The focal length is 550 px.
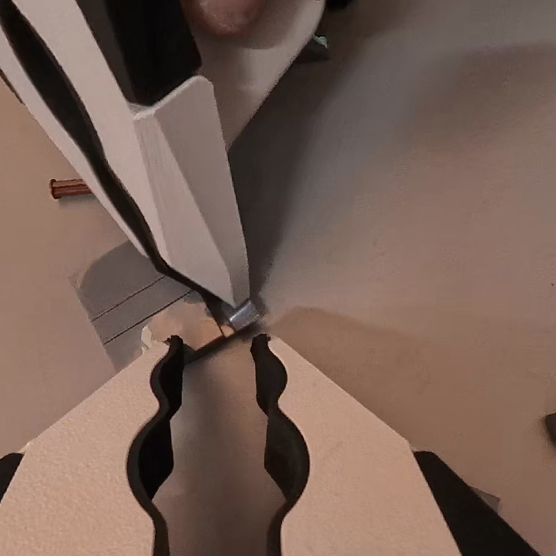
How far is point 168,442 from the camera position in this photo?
100 millimetres

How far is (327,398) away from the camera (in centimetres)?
10.7

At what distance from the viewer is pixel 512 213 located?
0.533ft

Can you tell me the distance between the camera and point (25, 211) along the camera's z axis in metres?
0.179

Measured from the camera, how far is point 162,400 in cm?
10.3

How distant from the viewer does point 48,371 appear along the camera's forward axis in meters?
0.160

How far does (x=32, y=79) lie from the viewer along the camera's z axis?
0.125 metres
